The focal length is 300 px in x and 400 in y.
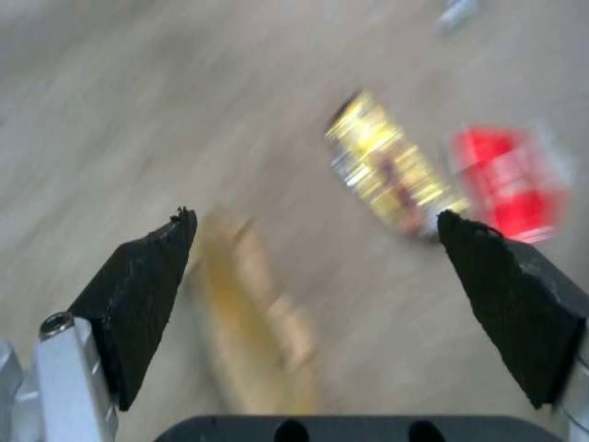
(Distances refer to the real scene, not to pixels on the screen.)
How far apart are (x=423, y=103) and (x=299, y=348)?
324mm

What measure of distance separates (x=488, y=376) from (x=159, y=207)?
0.37m

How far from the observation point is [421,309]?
1.067 ft

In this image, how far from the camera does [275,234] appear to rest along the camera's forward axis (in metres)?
0.33

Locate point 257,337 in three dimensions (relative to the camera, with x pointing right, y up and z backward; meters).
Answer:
(-0.034, -0.077, -0.265)

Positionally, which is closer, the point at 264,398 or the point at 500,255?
the point at 500,255

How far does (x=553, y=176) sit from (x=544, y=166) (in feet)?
0.05

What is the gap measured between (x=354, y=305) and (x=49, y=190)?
0.33m

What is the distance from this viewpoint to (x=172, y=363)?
0.28m

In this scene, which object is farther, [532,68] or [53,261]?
[532,68]

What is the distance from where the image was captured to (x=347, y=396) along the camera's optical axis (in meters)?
0.29

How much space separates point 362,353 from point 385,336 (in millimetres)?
28

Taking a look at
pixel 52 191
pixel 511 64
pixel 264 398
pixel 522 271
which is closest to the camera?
pixel 522 271

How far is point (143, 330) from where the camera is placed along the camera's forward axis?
0.09 meters

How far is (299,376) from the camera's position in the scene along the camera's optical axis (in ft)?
0.82

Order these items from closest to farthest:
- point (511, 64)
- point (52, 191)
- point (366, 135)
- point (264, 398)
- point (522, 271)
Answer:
point (522, 271) < point (264, 398) < point (52, 191) < point (366, 135) < point (511, 64)

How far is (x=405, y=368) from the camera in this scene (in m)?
0.30

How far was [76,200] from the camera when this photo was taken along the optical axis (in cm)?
31.0

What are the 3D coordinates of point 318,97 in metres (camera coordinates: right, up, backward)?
(0.030, 0.127, -0.405)

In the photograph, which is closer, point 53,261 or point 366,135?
point 53,261

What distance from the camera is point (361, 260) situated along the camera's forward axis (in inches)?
13.18

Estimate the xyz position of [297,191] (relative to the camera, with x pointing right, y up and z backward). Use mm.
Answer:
(2, 28, -354)

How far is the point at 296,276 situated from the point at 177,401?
0.14 m
